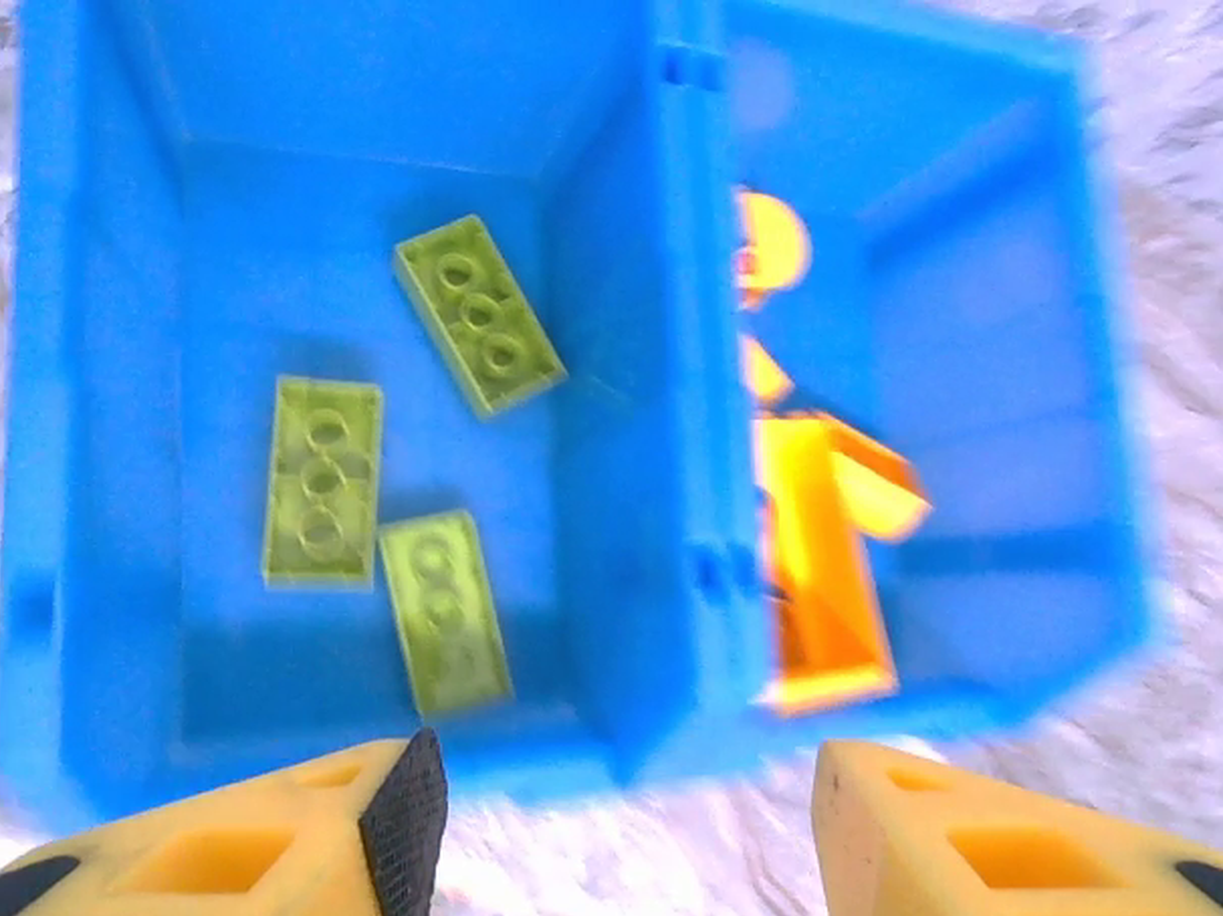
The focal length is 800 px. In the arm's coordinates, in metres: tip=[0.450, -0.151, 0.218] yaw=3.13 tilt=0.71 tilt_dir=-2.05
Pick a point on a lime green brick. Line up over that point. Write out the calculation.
Lime green brick: pixel (321, 515)
Spot straight below the gripper: (422, 682)
Error right in the picture ≈ -0.035 m
Error up in the picture ≈ 0.053 m
Picture right, in the arm's axes = (cos(yaw), sin(yaw)) = (cos(3.13), sin(3.13)) = (-1.000, 0.012)
Picture up, in the arm's axes = (-sin(yaw), cos(yaw)) = (-0.012, -1.000)
Move = error right × picture right + error up × picture up = -0.035 × (-1.000, 0.012) + 0.053 × (-0.012, -1.000) = (0.034, -0.053) m
New position = tip + move = (0.450, -0.151) + (0.034, -0.053) = (0.484, -0.204) m
Distance to move = √(0.034² + (-0.053)²) = 0.063 m
Lined up before the move (within 0.02 m)? 0.063 ≥ 0.02, so no
